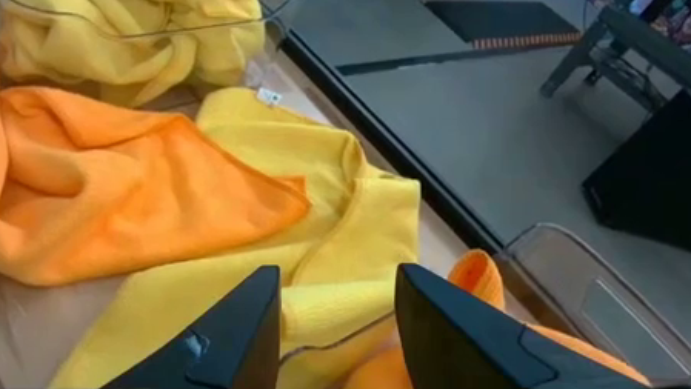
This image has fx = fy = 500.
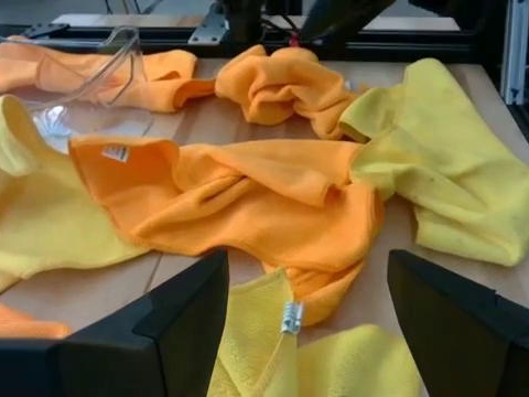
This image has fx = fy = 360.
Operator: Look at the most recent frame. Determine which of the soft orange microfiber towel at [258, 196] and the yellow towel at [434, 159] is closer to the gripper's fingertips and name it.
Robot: soft orange microfiber towel
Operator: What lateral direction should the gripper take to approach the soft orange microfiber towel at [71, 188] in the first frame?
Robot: left
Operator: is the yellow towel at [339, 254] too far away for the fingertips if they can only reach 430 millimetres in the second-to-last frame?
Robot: no
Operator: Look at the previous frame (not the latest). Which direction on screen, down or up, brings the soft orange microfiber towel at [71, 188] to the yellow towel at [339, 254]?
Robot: down
